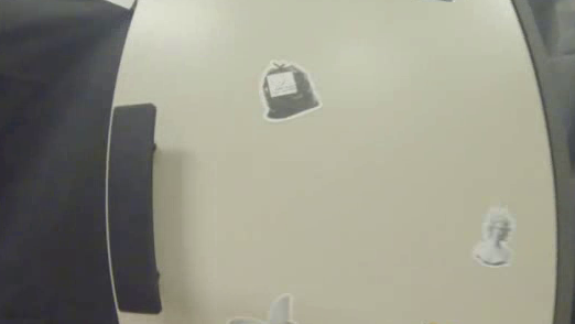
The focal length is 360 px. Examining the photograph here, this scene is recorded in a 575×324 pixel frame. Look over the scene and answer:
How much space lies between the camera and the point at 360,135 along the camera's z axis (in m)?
0.248

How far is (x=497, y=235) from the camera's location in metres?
0.231

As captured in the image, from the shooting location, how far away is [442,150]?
245mm

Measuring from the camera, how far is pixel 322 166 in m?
0.243

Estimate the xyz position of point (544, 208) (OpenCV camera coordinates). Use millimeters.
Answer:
(210, 40, 232)

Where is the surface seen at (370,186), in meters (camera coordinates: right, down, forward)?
(0.058, 0.019, 0.240)

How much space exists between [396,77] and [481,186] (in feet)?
0.384

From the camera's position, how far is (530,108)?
249mm

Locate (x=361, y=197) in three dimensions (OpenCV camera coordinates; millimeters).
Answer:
(51, 28, 239)

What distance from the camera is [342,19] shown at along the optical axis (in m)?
0.269

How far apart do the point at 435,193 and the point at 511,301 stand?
124 millimetres

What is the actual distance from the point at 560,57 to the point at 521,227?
0.763 meters

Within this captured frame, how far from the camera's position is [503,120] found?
0.248 m

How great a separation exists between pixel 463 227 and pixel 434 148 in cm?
7.1

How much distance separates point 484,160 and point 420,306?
13.7cm

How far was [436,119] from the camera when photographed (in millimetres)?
250

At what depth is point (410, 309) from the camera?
0.727ft

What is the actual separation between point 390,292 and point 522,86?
0.229 metres
